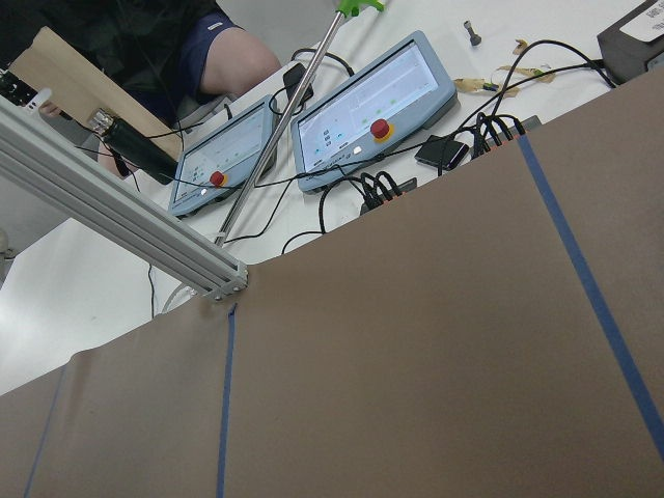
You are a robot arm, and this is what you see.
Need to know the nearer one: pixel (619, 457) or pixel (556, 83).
pixel (619, 457)
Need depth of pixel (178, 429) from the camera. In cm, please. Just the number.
57.6
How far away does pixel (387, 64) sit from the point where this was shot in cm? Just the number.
84.9
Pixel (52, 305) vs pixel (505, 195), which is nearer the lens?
pixel (505, 195)
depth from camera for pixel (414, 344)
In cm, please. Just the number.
44.8
